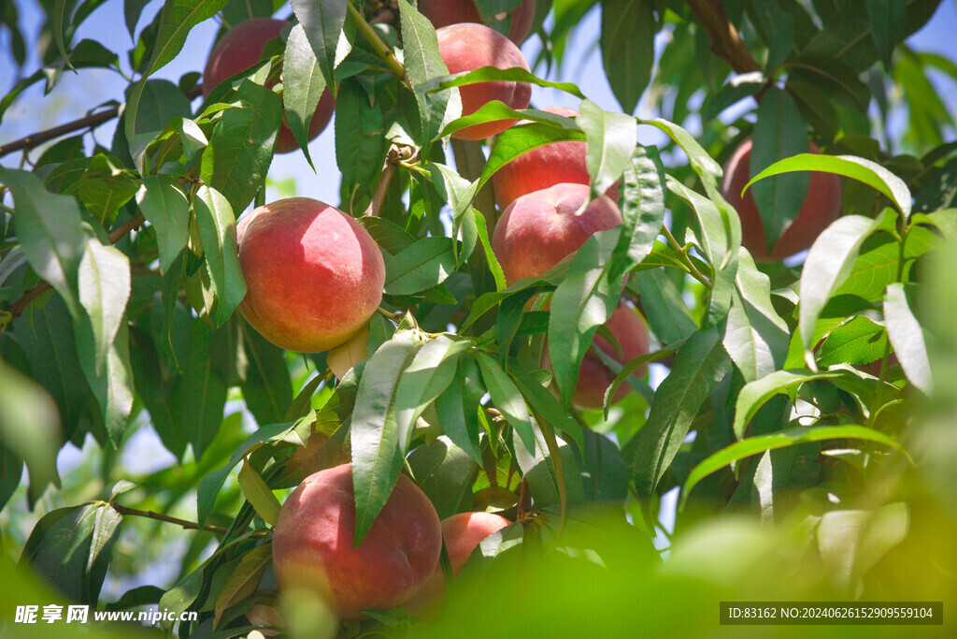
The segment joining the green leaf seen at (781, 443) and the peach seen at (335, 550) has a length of 22 centimetres.
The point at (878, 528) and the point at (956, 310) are 12 centimetres apart.
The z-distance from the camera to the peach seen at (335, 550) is 56 centimetres.
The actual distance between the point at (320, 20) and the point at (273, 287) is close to 13 centimetres.
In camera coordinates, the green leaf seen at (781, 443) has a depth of 46 centimetres.
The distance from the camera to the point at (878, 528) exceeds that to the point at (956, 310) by 9 centimetres.
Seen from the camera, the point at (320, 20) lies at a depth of 56 centimetres.
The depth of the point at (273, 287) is 60 centimetres.
